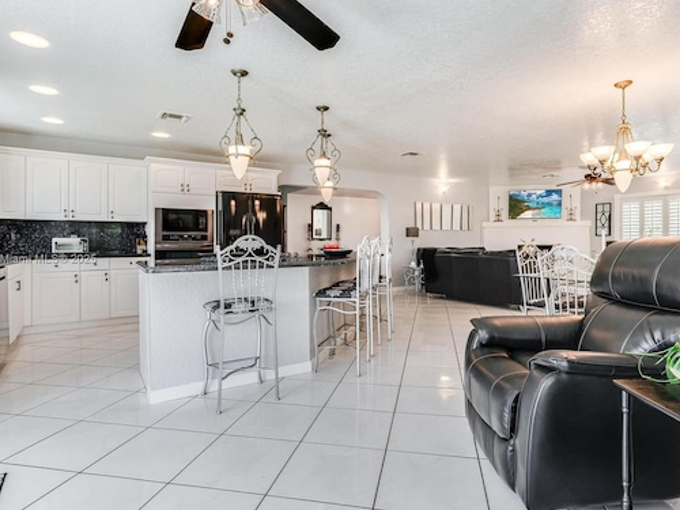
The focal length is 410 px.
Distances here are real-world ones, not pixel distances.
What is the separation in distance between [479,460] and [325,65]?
115 inches

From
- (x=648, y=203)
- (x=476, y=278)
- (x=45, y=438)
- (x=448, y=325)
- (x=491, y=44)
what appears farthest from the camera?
(x=648, y=203)

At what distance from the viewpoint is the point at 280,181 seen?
7401mm

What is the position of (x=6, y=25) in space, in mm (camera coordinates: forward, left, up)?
(2743, 2116, 1460)

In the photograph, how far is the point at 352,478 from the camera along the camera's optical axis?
6.25 feet

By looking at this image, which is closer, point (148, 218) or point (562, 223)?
point (148, 218)

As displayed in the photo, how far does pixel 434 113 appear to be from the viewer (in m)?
4.47

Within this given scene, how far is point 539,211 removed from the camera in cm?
1004

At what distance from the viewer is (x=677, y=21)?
8.35 ft

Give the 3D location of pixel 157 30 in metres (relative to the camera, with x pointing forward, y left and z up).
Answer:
(2.78, 1.19, 1.47)

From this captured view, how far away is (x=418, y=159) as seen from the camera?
22.9 feet

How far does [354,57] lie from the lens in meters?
3.12

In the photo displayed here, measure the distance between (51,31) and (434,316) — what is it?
5235 millimetres

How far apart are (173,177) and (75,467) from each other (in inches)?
179

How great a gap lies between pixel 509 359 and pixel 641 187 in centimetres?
929

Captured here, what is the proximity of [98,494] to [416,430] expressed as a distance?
62.7 inches

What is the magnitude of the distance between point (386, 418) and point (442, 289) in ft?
18.3

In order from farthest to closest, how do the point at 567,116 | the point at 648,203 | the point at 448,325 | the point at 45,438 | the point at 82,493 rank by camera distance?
the point at 648,203
the point at 448,325
the point at 567,116
the point at 45,438
the point at 82,493

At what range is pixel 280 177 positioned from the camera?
7.41 meters

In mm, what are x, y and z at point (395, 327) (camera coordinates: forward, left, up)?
(5365, -728, -943)

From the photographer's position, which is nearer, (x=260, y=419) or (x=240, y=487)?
(x=240, y=487)

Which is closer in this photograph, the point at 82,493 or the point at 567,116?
the point at 82,493

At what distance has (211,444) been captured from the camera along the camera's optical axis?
7.44 feet
